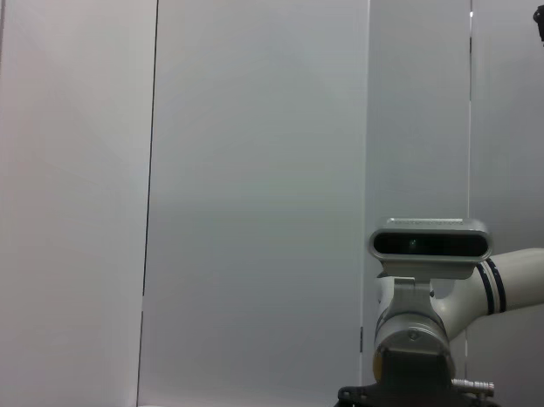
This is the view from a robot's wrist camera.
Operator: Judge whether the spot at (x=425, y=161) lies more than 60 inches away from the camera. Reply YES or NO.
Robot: NO
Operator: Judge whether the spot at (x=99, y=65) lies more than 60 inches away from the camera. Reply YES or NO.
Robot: NO
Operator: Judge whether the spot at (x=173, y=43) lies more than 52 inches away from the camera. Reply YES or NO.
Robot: NO
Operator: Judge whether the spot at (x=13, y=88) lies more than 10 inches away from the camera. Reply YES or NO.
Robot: YES
